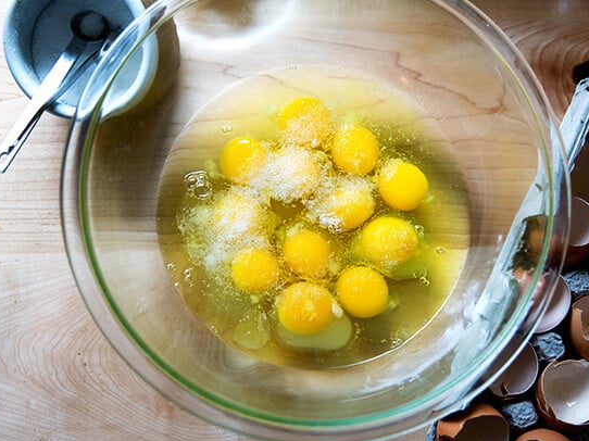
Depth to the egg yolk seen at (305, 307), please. It's about 63.9 centimetres away.
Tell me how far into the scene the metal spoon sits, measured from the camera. The metal spoon sits about 60.8 centimetres away.
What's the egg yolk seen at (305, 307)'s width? About 3.5 centimetres across.
